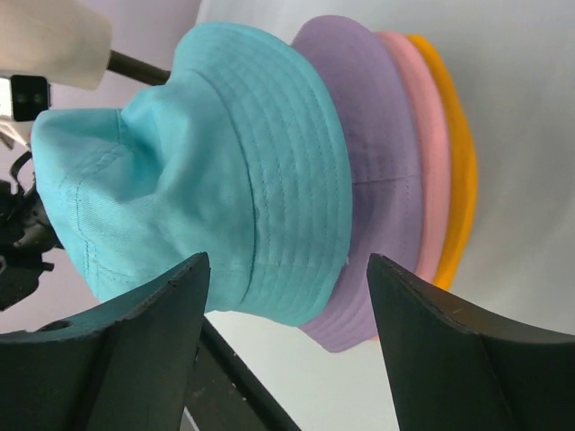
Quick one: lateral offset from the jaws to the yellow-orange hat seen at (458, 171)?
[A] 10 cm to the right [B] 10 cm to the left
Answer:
A
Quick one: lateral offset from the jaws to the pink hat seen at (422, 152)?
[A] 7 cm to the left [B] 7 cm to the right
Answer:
B
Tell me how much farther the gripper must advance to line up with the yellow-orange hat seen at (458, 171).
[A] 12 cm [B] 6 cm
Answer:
B
